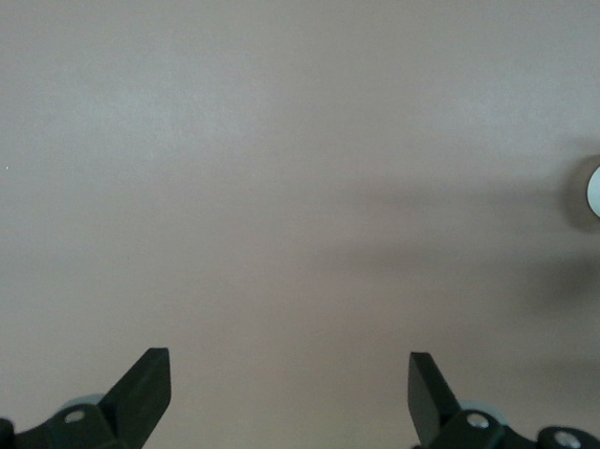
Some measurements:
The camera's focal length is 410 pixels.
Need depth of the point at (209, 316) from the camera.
62.7 centimetres
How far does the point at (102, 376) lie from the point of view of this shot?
64.2 centimetres
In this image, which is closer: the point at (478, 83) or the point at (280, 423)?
The point at (478, 83)
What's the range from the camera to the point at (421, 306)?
62.4 centimetres
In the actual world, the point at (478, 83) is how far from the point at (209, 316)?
52.6 centimetres
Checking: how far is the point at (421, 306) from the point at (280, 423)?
29.6 centimetres
